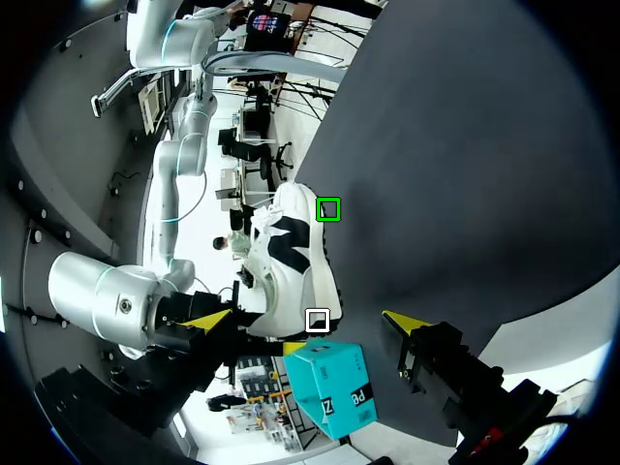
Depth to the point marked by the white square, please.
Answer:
The point marked by the white square sits about 0.246 m away.
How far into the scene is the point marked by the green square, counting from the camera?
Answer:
Roughly 0.631 m.
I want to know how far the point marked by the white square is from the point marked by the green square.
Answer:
I'd say 0.433 m.
